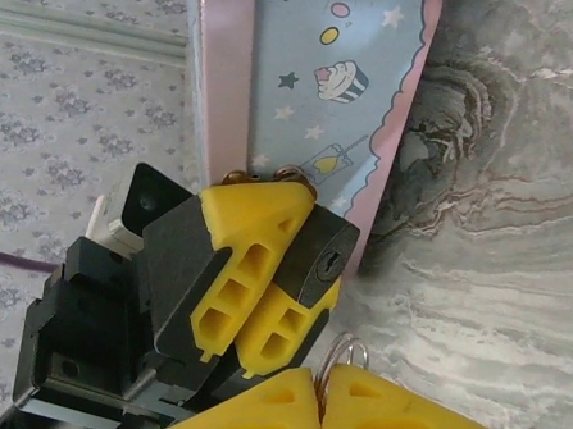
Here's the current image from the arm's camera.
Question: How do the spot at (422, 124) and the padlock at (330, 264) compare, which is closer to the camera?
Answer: The padlock at (330, 264)

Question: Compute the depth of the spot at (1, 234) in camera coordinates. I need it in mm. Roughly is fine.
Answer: 681 millimeters

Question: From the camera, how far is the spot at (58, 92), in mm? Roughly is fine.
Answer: 766 millimeters

